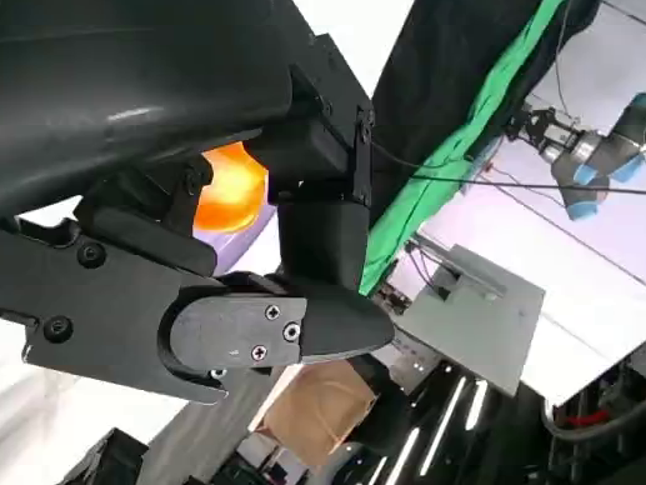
Q: what depth is the surface at (509,221) at
Answer in metres.
A: 2.16 metres
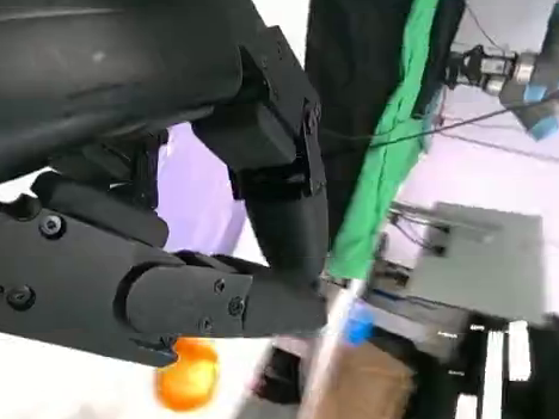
Q: what depth is the surface at (441,316) at
Answer in metres.
A: 5.59 metres
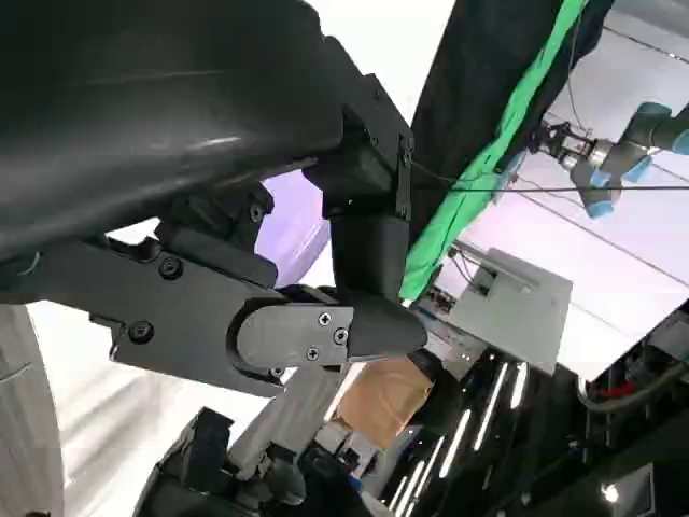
Q: what depth is the surface at (407,499) at
Answer in metres.
A: 5.05 metres
